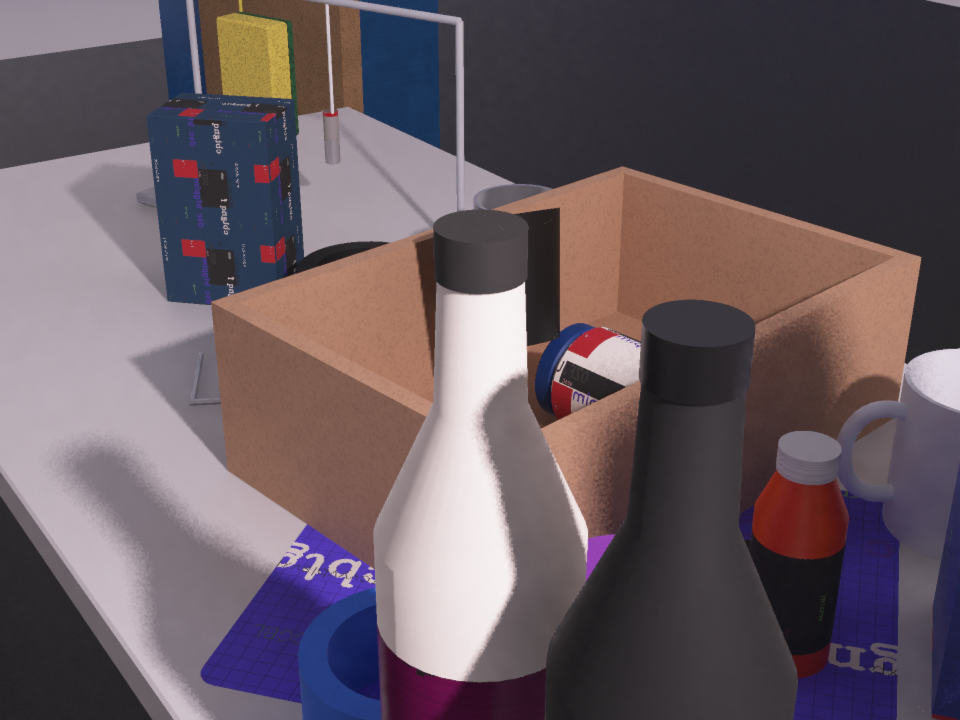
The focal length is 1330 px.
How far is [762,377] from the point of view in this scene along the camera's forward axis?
0.781 m

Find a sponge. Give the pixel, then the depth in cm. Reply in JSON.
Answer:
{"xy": [257, 57], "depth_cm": 121.4}

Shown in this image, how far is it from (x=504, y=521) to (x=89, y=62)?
4.731 meters

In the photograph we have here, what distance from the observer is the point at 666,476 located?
0.360 meters

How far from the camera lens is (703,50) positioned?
496.5 cm

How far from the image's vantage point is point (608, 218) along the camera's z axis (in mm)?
1031

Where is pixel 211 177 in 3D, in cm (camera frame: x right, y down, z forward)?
(-21.2, -14.4, 104.5)

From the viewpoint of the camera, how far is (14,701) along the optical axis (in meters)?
1.746

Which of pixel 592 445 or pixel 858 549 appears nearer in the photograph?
pixel 592 445

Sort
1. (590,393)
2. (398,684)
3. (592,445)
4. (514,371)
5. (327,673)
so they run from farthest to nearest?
(590,393), (592,445), (327,673), (398,684), (514,371)

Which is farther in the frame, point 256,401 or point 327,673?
point 256,401

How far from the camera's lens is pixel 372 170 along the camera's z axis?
1.410m

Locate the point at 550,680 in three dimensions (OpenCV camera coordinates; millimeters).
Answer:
(21, 96, 398)

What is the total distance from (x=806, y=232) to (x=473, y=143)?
307.2 cm

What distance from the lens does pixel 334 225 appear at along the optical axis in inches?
49.74

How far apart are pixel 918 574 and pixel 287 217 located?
0.575m

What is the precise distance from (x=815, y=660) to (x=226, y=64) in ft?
2.691

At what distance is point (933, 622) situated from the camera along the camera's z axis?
71.3 centimetres
